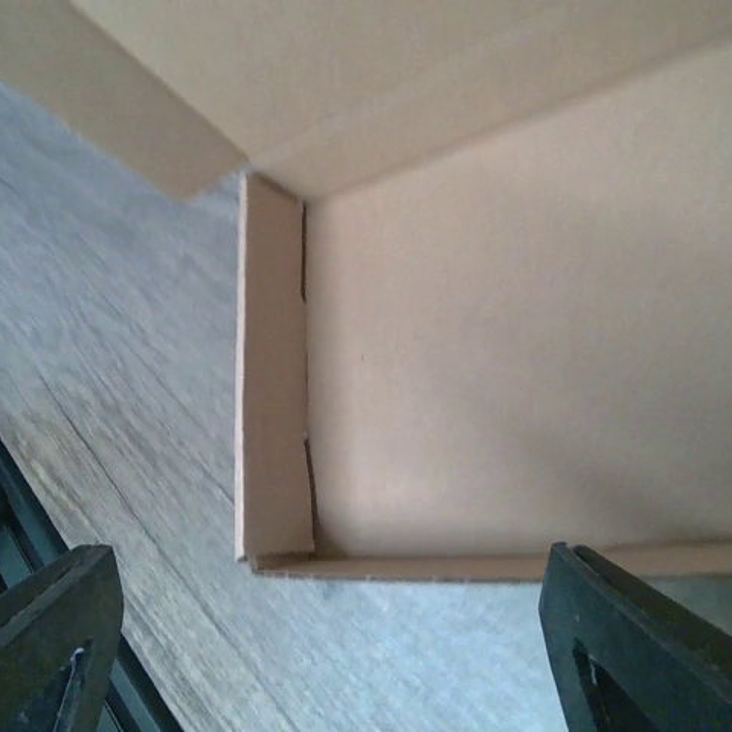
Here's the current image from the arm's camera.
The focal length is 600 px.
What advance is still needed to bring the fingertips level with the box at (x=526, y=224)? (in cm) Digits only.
10.8
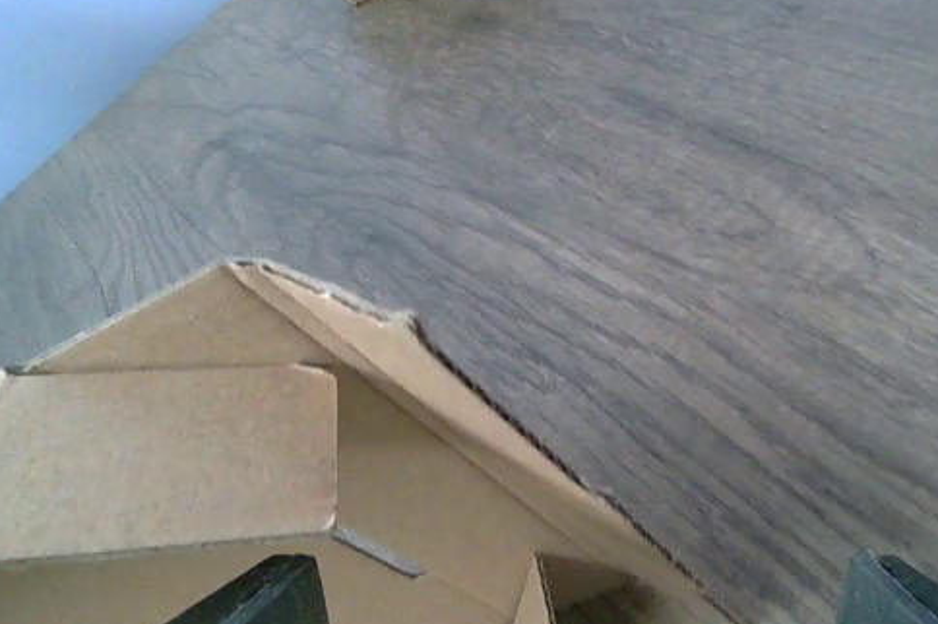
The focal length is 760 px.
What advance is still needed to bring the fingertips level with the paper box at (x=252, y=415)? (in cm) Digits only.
1.1
